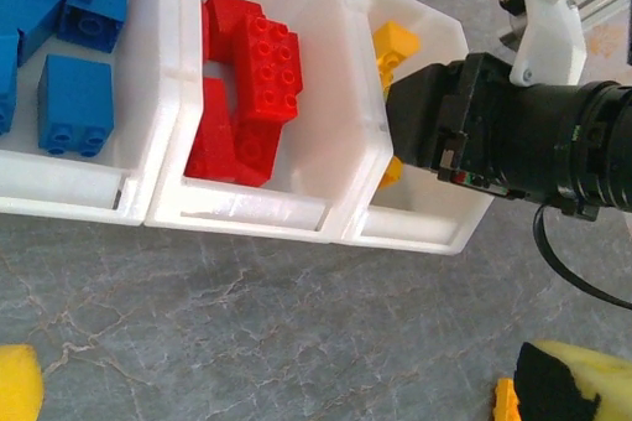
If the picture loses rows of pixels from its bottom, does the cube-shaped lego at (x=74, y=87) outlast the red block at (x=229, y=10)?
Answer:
no
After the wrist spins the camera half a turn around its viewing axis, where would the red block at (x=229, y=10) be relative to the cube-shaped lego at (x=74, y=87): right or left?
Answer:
left
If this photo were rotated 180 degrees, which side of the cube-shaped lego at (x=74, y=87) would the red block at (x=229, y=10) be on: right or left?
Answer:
left
